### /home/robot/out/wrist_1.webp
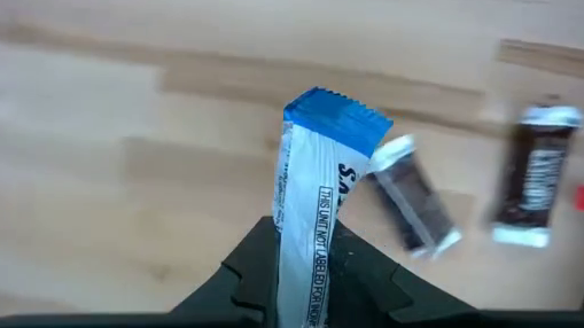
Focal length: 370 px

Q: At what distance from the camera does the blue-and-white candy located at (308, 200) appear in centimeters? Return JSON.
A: {"answer_cm": 8.6}
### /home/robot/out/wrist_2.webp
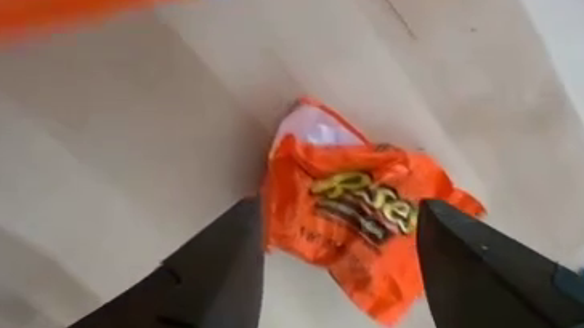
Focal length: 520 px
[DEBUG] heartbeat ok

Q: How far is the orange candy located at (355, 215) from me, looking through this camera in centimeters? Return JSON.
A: {"answer_cm": 16.0}
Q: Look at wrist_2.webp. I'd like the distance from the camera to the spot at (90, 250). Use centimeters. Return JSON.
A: {"answer_cm": 16.0}
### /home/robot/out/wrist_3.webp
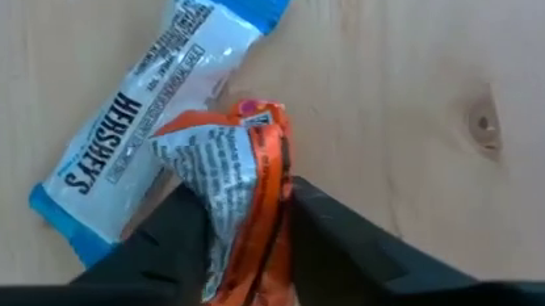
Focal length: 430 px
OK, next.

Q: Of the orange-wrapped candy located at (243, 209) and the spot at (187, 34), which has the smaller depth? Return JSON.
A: {"answer": "orange-wrapped candy located at (243, 209)"}
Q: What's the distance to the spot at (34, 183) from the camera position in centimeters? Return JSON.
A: {"answer_cm": 12.4}
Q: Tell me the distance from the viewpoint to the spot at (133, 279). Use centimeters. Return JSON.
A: {"answer_cm": 5.9}
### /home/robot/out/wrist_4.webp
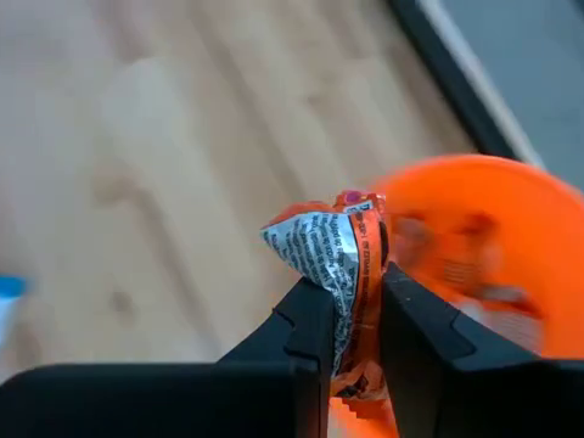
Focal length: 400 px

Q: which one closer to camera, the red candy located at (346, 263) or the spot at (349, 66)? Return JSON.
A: {"answer": "red candy located at (346, 263)"}
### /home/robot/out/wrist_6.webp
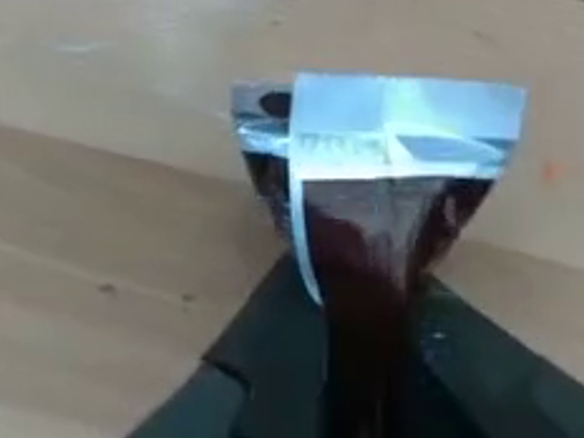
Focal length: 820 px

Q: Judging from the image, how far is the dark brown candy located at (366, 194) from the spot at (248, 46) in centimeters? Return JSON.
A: {"answer_cm": 2.8}
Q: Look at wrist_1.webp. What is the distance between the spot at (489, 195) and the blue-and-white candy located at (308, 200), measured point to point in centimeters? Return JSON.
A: {"answer_cm": 17.4}
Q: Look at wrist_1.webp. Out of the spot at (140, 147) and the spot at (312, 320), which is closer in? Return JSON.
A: {"answer": "spot at (312, 320)"}
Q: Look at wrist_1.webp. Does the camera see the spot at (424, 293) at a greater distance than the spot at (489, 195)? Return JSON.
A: {"answer": false}
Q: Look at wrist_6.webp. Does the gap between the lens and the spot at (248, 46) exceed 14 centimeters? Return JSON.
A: {"answer": false}
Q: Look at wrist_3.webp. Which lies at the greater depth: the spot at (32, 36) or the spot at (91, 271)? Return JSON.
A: {"answer": "spot at (32, 36)"}
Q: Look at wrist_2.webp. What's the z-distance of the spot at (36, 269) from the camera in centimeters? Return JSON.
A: {"answer_cm": 15.8}
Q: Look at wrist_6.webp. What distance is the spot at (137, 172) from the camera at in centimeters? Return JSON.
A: {"answer_cm": 11.0}
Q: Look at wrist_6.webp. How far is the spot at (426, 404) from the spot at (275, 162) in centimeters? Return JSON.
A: {"answer_cm": 3.0}
